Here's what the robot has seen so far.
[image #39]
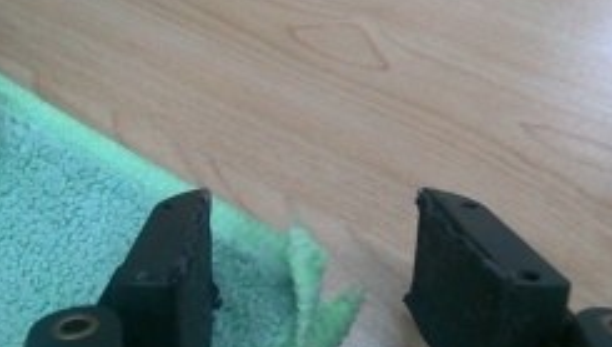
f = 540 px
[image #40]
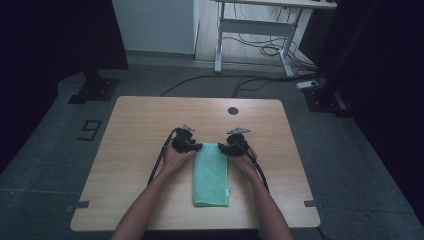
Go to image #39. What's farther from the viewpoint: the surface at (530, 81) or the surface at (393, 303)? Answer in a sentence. I'd go with the surface at (530, 81).
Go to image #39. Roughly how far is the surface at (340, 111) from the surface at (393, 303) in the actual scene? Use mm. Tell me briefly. Approximately 53mm.
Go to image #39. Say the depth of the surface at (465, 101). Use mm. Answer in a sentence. I'd say 145mm.
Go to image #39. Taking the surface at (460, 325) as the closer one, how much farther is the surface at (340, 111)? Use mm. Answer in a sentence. I'd say 64mm.
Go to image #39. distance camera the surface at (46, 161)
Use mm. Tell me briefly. Estimated at 112mm.
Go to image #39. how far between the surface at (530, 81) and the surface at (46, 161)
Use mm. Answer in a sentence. My estimate is 122mm.
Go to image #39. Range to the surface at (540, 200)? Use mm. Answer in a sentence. I'd estimate 128mm.
